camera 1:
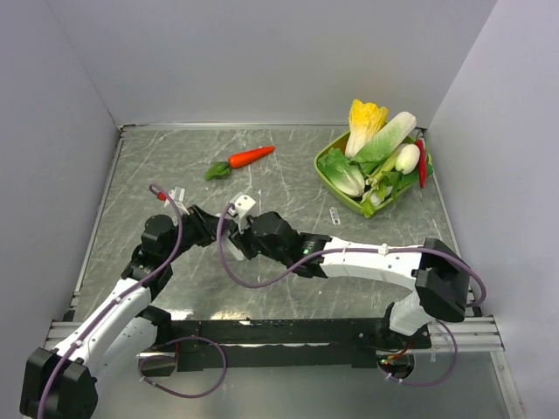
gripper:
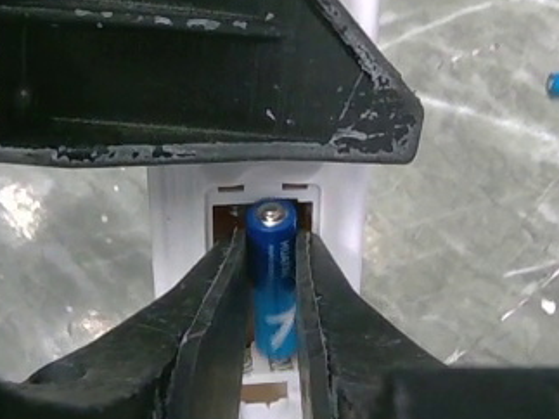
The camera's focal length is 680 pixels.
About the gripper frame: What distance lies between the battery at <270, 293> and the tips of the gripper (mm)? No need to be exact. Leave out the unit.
11
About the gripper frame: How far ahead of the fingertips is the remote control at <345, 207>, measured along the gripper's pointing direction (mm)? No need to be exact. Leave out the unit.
6
